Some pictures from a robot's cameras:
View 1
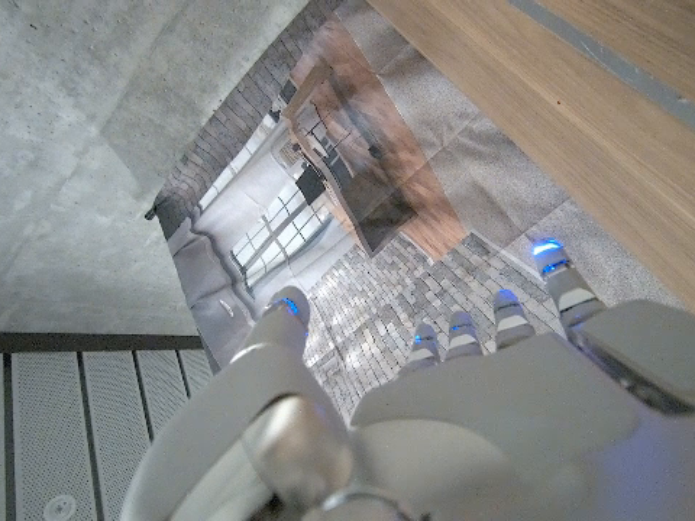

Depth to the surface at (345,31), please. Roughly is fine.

31 inches

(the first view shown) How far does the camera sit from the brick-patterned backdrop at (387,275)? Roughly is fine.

24 inches

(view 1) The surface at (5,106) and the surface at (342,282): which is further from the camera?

the surface at (5,106)

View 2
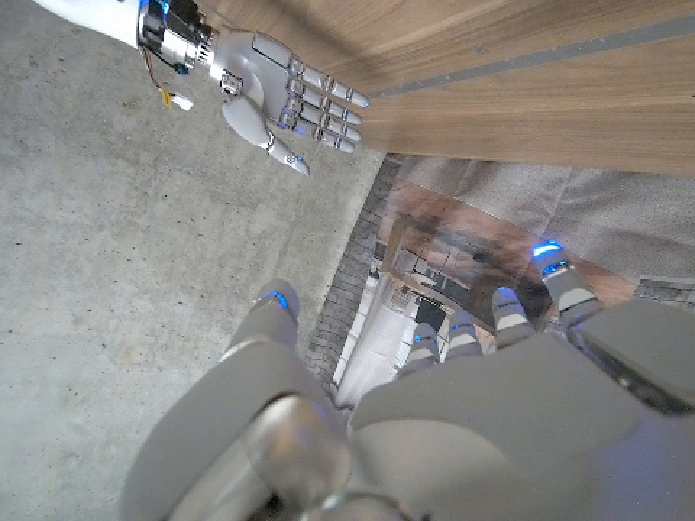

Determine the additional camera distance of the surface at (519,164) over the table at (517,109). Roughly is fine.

7 inches

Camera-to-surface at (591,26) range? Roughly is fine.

11 inches

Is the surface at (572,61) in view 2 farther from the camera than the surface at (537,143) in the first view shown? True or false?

false

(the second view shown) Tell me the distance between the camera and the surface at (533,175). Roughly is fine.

23 inches

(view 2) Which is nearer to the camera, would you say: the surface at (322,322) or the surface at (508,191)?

the surface at (508,191)

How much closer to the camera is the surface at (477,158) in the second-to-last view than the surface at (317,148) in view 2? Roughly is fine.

15 inches

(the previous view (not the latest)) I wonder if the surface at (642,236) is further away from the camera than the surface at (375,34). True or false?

false

